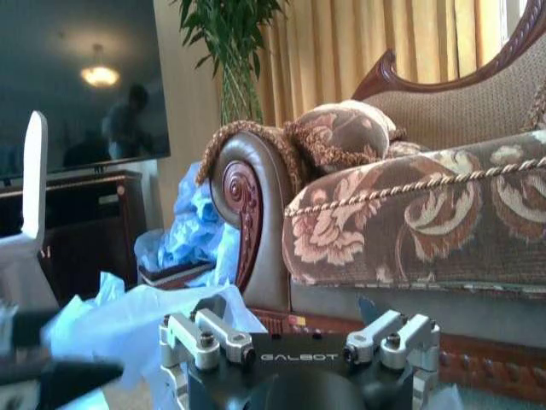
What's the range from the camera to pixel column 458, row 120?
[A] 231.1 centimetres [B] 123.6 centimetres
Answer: [B] 123.6 centimetres
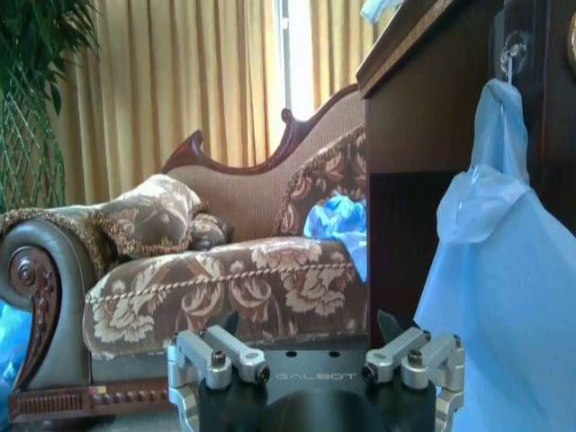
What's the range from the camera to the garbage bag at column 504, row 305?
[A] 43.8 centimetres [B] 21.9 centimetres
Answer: [B] 21.9 centimetres
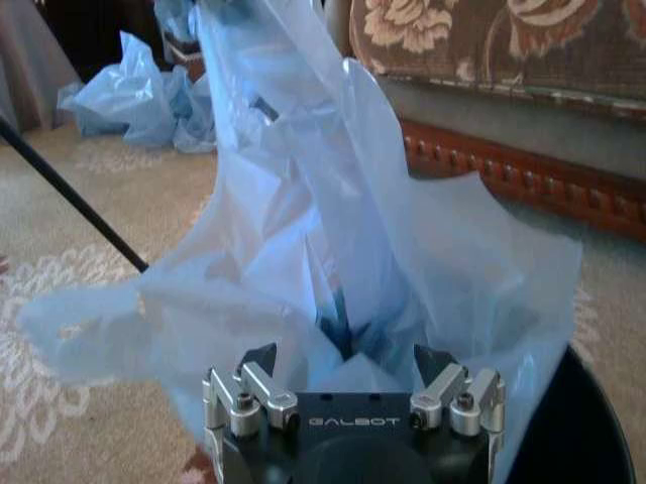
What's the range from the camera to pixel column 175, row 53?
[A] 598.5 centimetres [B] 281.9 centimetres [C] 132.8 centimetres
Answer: [C] 132.8 centimetres
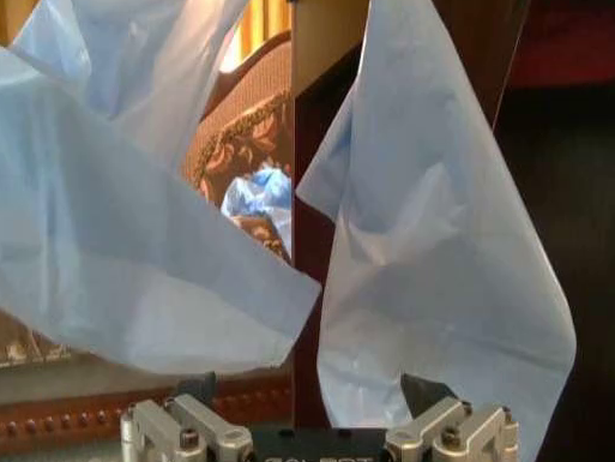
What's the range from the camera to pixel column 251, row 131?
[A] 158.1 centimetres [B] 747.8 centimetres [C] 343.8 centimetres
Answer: [A] 158.1 centimetres
